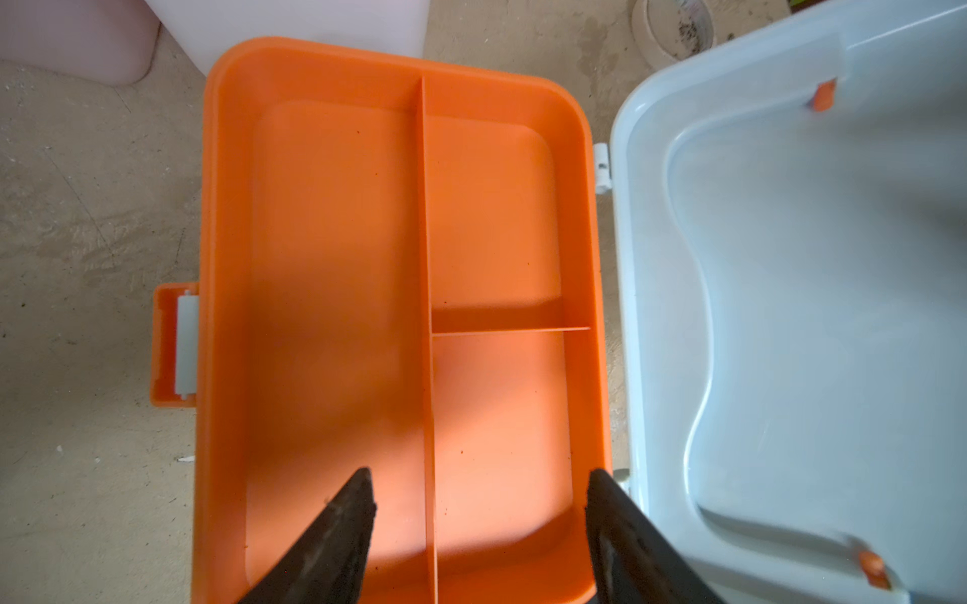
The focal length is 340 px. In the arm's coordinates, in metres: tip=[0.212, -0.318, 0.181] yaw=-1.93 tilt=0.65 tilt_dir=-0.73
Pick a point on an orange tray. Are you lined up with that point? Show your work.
Orange tray: at (401, 325)
Where the gripper would land if lowered vertically: (447, 436)
Error right in the image ≈ -0.022 m
Error up in the image ≈ 0.046 m
Image right, in the arm's axes = (cos(yaw), sin(yaw)) = (cos(-1.93), sin(-1.93)) = (-0.352, -0.936)
Image up, in the arm's axes = (-sin(yaw), cos(yaw)) = (0.936, -0.352)
Move = error right * image right + error up * image up = -0.022 * (-0.352, -0.936) + 0.046 * (0.936, -0.352) = (0.051, 0.004) m
New position = tip + move = (0.212, -0.318) + (0.051, 0.004) = (0.263, -0.314) m
Length of the move = sqrt(0.051^2 + 0.004^2) = 0.051 m
Lined up (within 0.02 m)? 0.051 >= 0.02, so no
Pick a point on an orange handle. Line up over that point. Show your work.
Orange handle: at (166, 397)
Where the gripper would land if lowered vertically: (447, 436)
Error right in the image ≈ -0.107 m
Error up in the image ≈ 0.021 m
Image right, in the arm's axes = (cos(yaw), sin(yaw)) = (cos(-1.93), sin(-1.93)) = (-0.352, -0.936)
Image up, in the arm's axes = (-sin(yaw), cos(yaw)) = (0.936, -0.352)
Move = error right * image right + error up * image up = -0.107 * (-0.352, -0.936) + 0.021 * (0.936, -0.352) = (0.057, 0.093) m
New position = tip + move = (0.212, -0.318) + (0.057, 0.093) = (0.269, -0.225) m
Length of the move = sqrt(0.057^2 + 0.093^2) = 0.109 m
Lined up already (within 0.02 m)? 0.109 >= 0.02, so no
